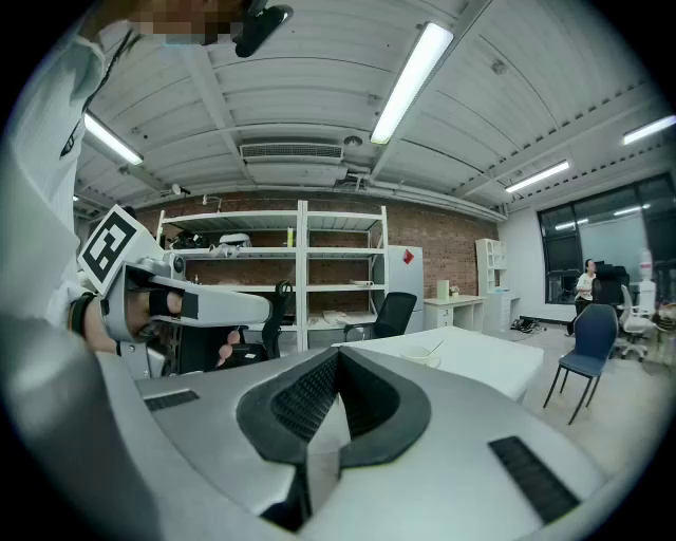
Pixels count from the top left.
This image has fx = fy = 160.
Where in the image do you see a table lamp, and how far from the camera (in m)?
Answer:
Not found.
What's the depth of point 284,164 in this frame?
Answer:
1.82 metres.
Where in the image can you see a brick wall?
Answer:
444,237
